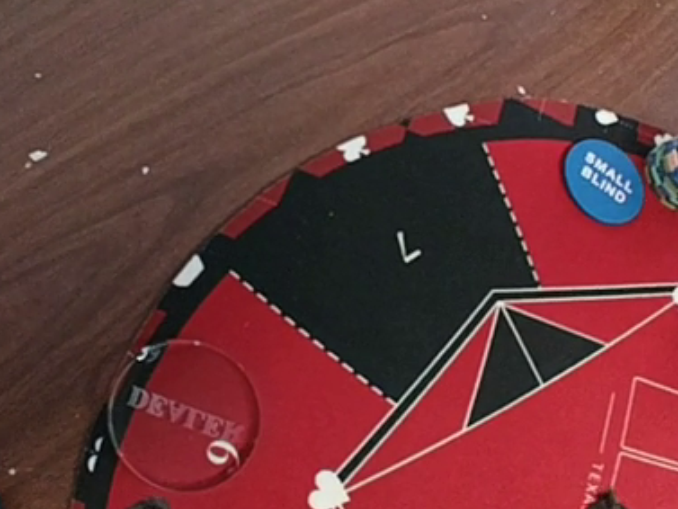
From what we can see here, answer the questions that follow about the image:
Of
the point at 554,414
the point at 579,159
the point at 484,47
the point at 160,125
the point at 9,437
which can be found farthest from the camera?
the point at 484,47

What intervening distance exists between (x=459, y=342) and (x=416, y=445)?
0.048 meters

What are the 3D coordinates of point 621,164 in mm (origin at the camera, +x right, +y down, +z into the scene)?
(151, -47, 297)

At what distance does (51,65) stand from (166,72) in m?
0.063

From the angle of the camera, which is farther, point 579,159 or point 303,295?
point 579,159

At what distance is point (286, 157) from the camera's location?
27.8 centimetres

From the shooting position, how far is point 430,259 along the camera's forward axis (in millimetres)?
267

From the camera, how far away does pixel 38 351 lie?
0.231 metres

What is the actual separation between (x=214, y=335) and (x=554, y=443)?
15.2cm

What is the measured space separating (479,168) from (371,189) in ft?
0.185

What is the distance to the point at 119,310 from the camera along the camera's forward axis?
0.795 feet

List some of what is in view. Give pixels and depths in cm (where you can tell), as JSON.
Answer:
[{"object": "blue small-blind button", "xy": [603, 180], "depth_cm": 29.2}, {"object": "clear dealer button", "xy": [184, 414]}]

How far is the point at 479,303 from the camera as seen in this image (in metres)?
0.263

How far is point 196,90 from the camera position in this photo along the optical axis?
0.284 m

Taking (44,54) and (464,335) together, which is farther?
(44,54)

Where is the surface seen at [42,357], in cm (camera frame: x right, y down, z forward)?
(-12.4, 4.3, 23.1)

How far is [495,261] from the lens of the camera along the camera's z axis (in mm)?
271

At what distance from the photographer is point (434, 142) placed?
28.8 centimetres
